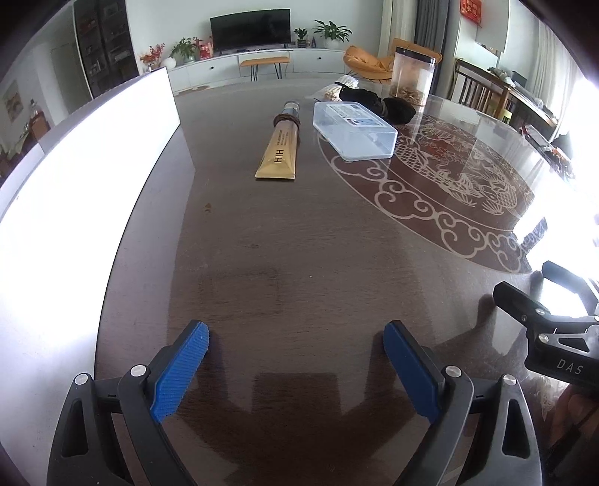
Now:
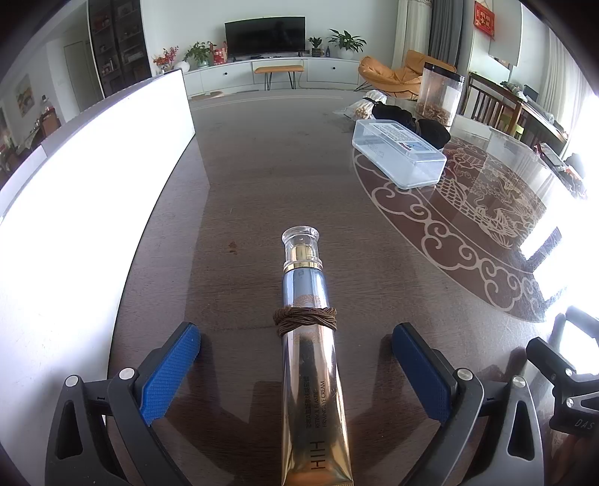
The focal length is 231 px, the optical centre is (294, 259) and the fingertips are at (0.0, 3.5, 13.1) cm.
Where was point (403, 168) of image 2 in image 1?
[347, 141]
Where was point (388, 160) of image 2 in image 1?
[335, 136]
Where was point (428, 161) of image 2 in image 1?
[375, 134]
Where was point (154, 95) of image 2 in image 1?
[139, 93]
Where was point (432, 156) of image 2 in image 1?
[380, 129]
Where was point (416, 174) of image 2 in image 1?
[363, 145]
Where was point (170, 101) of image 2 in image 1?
[155, 98]
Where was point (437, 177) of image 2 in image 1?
[389, 147]
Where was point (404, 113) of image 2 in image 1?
[370, 95]
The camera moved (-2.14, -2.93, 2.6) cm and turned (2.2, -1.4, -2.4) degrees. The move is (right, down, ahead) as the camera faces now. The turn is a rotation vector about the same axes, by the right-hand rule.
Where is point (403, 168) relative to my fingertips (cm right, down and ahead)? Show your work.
Match in image 1: (347, 141)
Lens distortion: too large to triangulate
Estimated depth ≈ 17.4 cm
Right of the camera ≈ 9.6 cm
Down from the camera ≈ -8.0 cm
From the fingertips = (right, down, depth) - fingertips = (9.6, -8.0, 17.4) - (0.0, 3.5, 13.1) = (9.6, -11.5, 4.3) cm
Is that point where the fingertips would close? no
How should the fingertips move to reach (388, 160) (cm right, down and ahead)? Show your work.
Match in image 1: (335, 136)
Lens distortion: too large to triangulate
Estimated depth ≈ 18.8 cm
Right of the camera ≈ 8.7 cm
Down from the camera ≈ -9.2 cm
From the fingertips = (right, down, depth) - fingertips = (8.7, -9.2, 18.8) - (0.0, 3.5, 13.1) = (8.7, -12.7, 5.7) cm
Is that point where the fingertips would close? no
